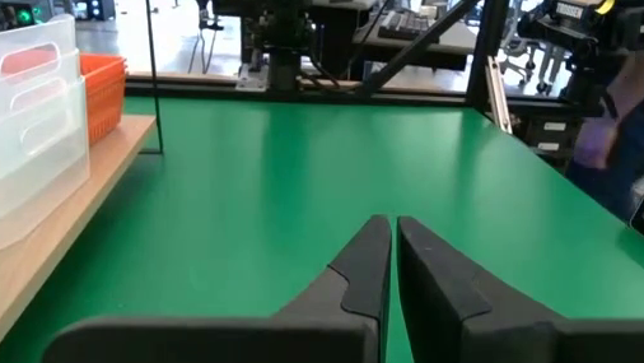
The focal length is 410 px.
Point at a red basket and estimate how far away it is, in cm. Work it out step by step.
Location: (108, 116)
Endpoints: (103, 55), (103, 136)
Size in pixels = 136 - 55 = 81 px
Real size ≈ 8.6 cm
Distance = focal length · real size / size in pixels = 410 · 8.6 / 81 = 43.5 cm
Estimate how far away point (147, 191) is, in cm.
41.8
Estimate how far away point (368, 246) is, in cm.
8.6
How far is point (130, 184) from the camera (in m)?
0.428
